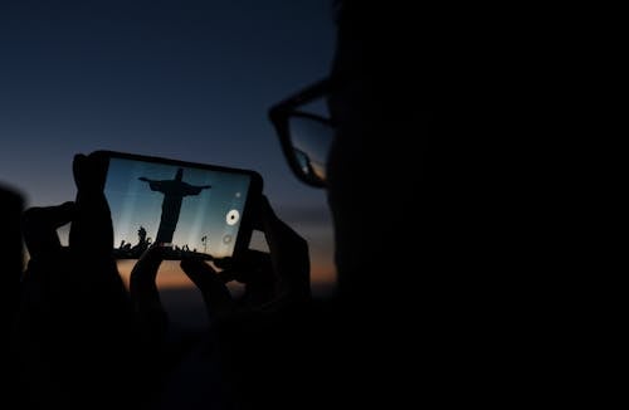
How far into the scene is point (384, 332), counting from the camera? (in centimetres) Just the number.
36.3
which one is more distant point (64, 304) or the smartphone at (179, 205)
smartphone at (179, 205)
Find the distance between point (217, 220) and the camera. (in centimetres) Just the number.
68.2
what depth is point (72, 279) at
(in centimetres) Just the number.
48.3
